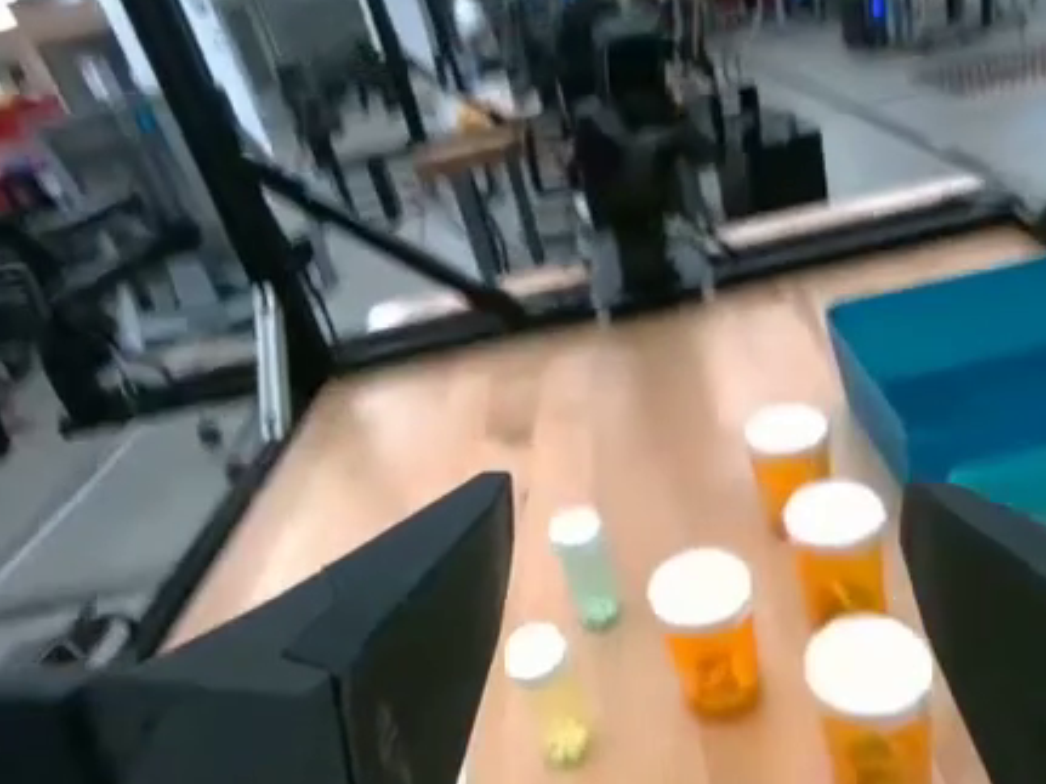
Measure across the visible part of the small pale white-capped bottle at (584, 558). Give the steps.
Actual size: about 6.9 cm
Endpoints: (568, 508), (607, 628)
Size in the image = sqrt((607 - 568)^2 + (628 - 508)^2) = 126 px
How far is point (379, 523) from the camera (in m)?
0.542
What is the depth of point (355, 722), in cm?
6.0
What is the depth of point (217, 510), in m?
0.606
